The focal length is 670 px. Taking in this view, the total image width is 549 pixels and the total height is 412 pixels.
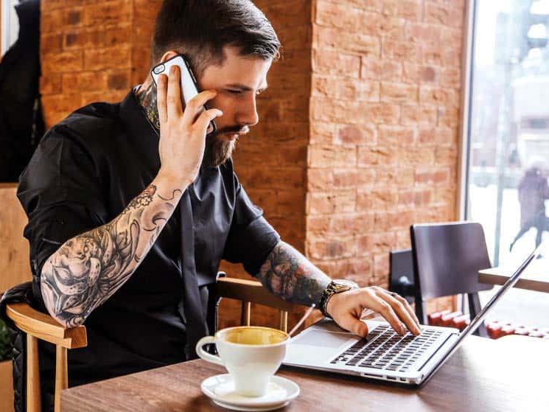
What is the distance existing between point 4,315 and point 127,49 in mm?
1512

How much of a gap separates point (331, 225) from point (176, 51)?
1.19 metres

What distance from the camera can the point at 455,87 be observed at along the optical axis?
292 centimetres

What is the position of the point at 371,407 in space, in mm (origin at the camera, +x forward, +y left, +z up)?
(820, -118, -245)

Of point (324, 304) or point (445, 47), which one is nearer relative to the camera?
point (324, 304)

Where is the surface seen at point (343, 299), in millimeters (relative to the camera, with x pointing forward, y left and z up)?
(1243, -128, -173)

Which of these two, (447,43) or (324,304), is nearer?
(324,304)

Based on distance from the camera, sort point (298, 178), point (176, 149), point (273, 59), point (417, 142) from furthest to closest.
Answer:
point (417, 142), point (298, 178), point (273, 59), point (176, 149)

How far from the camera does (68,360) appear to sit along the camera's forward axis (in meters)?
1.31

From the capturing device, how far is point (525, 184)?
9.06ft

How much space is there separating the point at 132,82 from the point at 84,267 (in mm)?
1555

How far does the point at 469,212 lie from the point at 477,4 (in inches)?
35.6

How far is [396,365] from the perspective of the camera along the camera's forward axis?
3.10 ft

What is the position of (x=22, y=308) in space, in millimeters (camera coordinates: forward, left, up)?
(1224, 459, -187)

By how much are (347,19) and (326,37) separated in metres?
0.13

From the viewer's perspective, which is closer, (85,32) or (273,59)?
(273,59)

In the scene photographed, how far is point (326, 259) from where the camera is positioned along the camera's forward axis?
2415 millimetres

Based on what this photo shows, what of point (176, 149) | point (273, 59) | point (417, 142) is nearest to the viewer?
point (176, 149)

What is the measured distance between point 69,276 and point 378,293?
1.76ft

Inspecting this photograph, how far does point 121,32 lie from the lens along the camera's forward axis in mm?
2564

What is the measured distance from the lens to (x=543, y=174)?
8.87 feet

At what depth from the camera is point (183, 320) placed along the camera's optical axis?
1.42 metres

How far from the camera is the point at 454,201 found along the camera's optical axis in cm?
299
